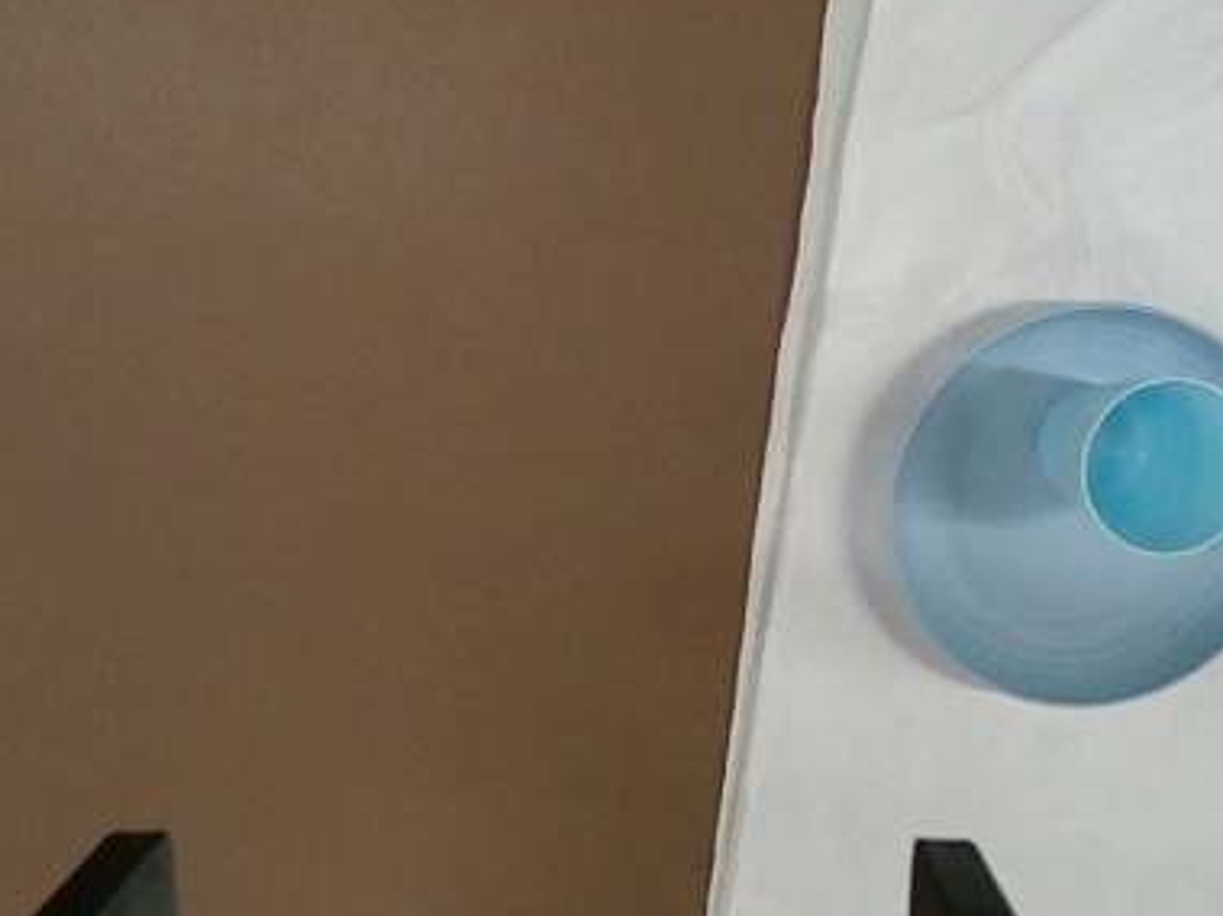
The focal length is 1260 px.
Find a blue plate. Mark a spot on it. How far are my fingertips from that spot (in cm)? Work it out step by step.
Where the fingertips would meet: at (541, 912), depth: about 16.4 cm
Blue plate: at (1056, 617), depth: about 61.7 cm
Forward = object depth - fingertip depth = 61.7 - 16.4 = 45.3 cm
Right of the fingertips: about 22.6 cm
Down from the fingertips: about 2.6 cm
Straight-line distance = sqrt(forward^2 + right^2 + down^2) = sqrt(45.3^2 + 22.6^2 + 2.6^2) = 50.7 cm
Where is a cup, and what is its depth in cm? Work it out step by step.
Pixel: (1160, 459)
Opposite edges: (1148, 382), (1148, 553)
Apparent size = 553 - 382 = 171 px
Real size: about 7.8 cm
Depth = focal length * real size / apparent size = 1260 * 7.8 / 171 = 57.5 cm
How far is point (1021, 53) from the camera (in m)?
0.581
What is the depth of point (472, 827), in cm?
64.4
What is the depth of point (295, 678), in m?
0.630
